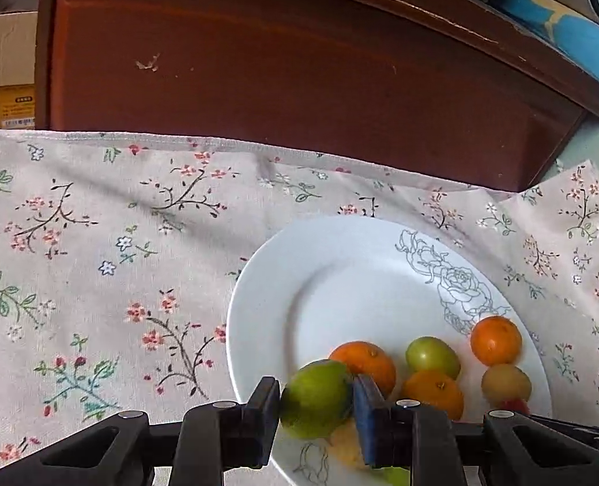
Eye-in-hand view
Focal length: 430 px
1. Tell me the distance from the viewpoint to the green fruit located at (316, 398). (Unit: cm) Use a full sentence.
Looking through the camera, the green fruit located at (316, 398) is about 14.7 cm away.
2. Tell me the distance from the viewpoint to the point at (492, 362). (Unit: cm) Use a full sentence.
Looking through the camera, the point at (492, 362) is about 22.8 cm away.
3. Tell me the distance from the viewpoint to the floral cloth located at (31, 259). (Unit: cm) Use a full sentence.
Looking through the camera, the floral cloth located at (31, 259) is about 19.6 cm away.
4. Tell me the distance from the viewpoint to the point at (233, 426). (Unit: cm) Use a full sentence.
Looking through the camera, the point at (233, 426) is about 10.3 cm away.
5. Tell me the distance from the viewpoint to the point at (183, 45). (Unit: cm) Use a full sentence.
Looking through the camera, the point at (183, 45) is about 23.0 cm away.
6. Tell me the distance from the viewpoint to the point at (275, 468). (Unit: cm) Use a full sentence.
Looking through the camera, the point at (275, 468) is about 16.5 cm away.
